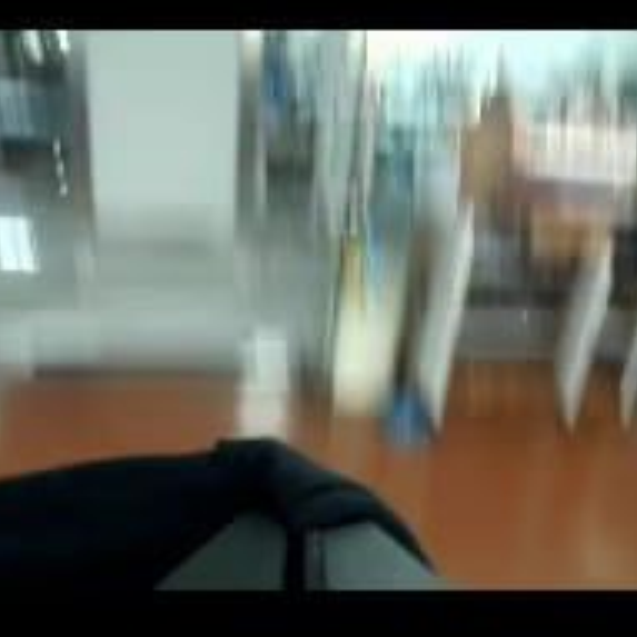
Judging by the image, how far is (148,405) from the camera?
1.341 meters

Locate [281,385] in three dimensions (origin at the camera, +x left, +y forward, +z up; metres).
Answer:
(0.070, 1.448, -0.127)

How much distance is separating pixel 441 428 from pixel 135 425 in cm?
53.6

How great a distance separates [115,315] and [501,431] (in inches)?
30.93

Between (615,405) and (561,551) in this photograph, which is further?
(615,405)

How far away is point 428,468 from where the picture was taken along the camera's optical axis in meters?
1.243

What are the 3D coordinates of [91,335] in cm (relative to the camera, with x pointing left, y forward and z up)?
(46.4, 155.0, -3.4)

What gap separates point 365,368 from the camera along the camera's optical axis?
1.541 metres

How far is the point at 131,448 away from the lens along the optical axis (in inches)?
48.02

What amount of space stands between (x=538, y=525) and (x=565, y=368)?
516mm

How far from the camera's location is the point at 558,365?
5.223 feet

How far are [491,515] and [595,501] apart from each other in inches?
7.31

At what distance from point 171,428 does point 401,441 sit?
1.290 ft

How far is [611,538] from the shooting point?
3.718 feet

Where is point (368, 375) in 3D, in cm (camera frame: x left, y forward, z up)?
(-10.1, 154.1, -11.5)

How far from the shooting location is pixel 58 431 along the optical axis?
1242 millimetres

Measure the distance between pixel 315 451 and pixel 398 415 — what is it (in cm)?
20.4

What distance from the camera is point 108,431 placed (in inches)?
49.43

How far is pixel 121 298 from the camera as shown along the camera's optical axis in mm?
1541
